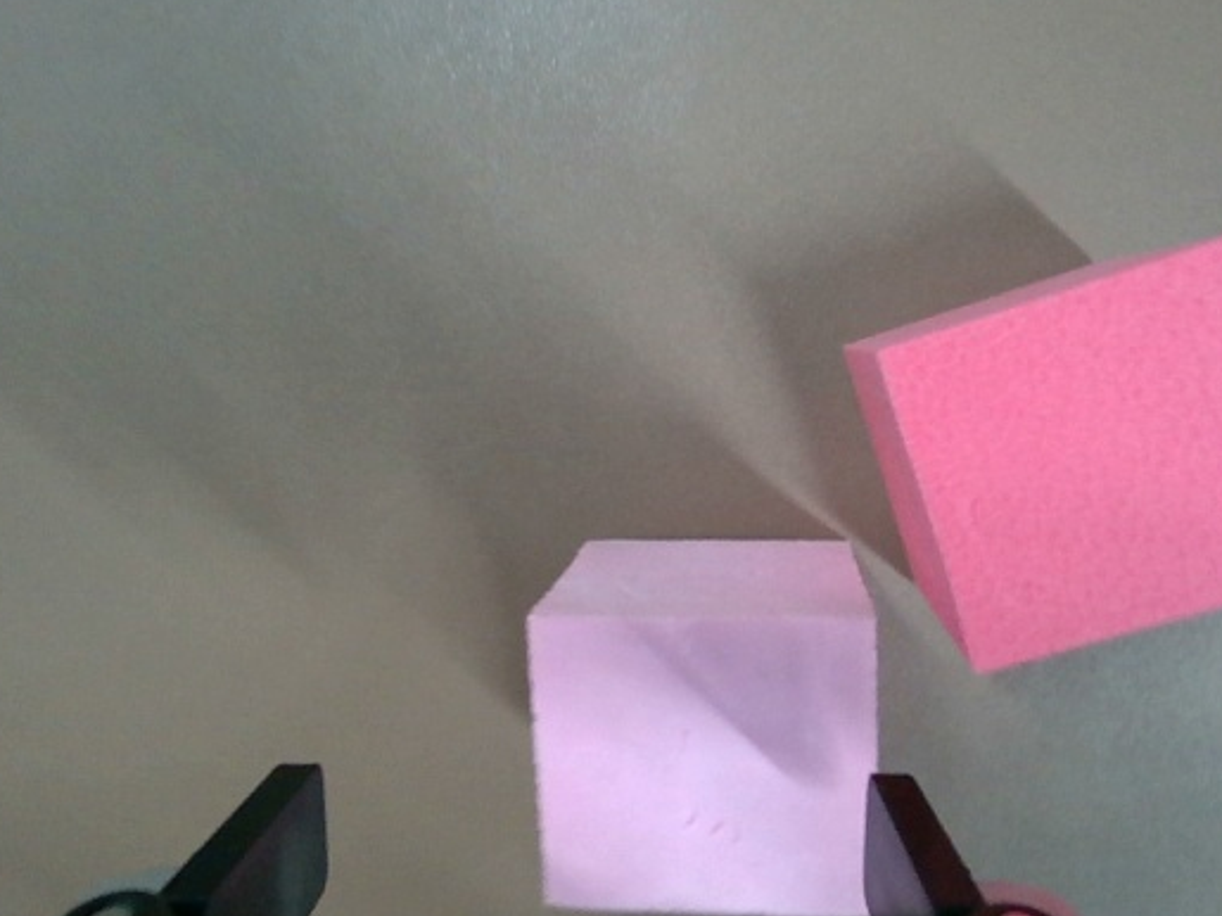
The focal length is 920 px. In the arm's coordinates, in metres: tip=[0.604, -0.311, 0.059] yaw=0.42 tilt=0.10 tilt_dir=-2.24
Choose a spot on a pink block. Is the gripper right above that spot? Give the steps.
Pink block: at (703, 668)
Spot straight below the gripper: (602, 801)
Error right in the picture ≈ 0.019 m
Error up in the picture ≈ 0.025 m
Picture right, in the arm's axes = (cos(yaw), sin(yaw)) = (cos(0.42), sin(0.42)) = (0.913, 0.408)
Picture up, in the arm's axes = (-sin(yaw), cos(yaw)) = (-0.408, 0.913)
Move = error right × picture right + error up × picture up = 0.019 × (0.913, 0.408) + 0.025 × (-0.408, 0.913) = (0.007, 0.031) m
Goal = tip + move = (0.604, -0.311) + (0.007, 0.031) = (0.611, -0.280) m
Length of the move = √(0.007² + 0.031²) = 0.032 m
Lined up (within 0.02 m)? 0.032 ≥ 0.02, so no
